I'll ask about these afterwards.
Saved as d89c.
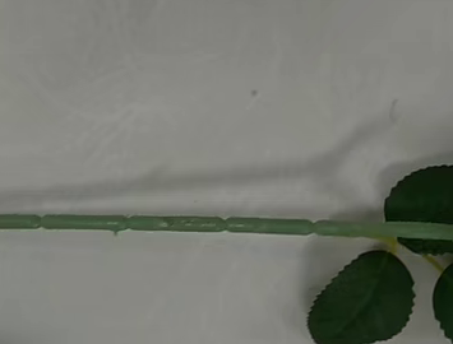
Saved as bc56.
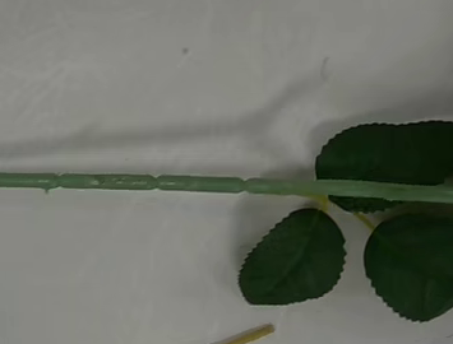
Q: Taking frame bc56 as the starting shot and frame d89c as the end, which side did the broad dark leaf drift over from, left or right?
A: left
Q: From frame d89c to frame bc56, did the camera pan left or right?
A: right
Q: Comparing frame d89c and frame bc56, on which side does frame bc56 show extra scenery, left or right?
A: right
